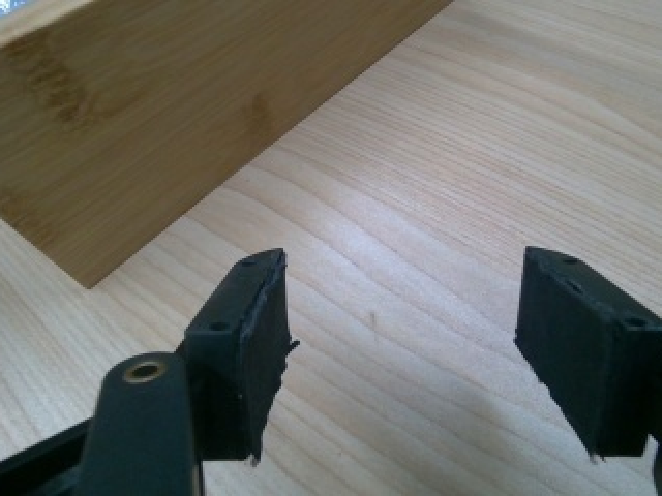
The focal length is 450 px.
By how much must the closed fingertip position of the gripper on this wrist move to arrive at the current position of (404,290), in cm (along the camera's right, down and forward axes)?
(0.6, 0.7, 2.9)

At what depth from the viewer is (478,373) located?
0.402ft

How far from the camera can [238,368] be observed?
68 mm

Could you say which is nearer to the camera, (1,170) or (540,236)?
(1,170)

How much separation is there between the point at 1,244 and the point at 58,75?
0.288 feet

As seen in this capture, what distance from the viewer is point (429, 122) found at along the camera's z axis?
0.181 meters

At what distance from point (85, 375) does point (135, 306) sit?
0.024 meters

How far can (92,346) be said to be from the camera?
144 mm

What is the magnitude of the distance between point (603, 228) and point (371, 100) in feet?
0.346

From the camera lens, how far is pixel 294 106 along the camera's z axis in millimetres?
183

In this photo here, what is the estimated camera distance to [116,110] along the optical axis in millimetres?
131

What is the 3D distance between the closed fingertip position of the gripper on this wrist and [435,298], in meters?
0.031

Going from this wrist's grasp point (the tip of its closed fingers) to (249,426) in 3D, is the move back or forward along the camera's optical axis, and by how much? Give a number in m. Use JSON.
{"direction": "back", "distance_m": 0.041}

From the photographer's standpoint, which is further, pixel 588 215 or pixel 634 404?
pixel 588 215

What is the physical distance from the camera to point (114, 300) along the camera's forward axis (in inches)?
5.99

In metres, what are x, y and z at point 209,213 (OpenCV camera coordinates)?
(-0.044, -0.012, 0.168)

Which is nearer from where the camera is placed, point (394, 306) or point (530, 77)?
point (394, 306)

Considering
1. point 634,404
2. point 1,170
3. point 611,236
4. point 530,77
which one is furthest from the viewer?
point 530,77

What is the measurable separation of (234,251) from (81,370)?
0.057m

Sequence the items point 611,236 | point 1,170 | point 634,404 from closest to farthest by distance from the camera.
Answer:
point 634,404
point 1,170
point 611,236

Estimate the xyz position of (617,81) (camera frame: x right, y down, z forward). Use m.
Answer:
(0.122, -0.071, 0.182)

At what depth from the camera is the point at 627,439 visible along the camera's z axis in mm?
68

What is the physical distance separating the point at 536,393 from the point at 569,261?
4.8 centimetres

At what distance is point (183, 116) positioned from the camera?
5.81 inches

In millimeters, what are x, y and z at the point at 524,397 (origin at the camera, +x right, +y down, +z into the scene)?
(52, 40, 117)

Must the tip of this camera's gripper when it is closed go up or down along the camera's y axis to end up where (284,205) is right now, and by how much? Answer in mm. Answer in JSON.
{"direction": "up", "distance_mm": 22}

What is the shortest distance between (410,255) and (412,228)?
0.011 metres
